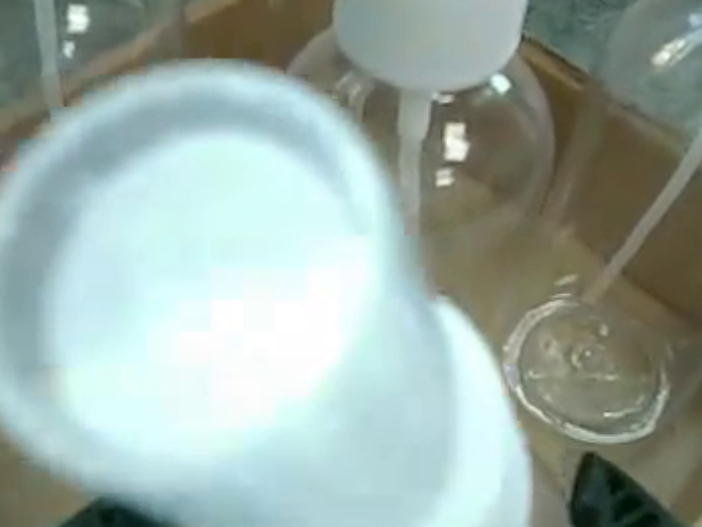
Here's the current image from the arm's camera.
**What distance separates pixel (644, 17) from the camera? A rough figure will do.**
5 inches

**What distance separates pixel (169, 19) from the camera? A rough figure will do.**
6 inches

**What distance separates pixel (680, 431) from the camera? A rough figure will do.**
8 inches

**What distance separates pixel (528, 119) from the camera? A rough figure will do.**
5 inches

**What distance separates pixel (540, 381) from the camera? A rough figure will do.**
8 inches

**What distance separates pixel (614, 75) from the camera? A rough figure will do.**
6 inches

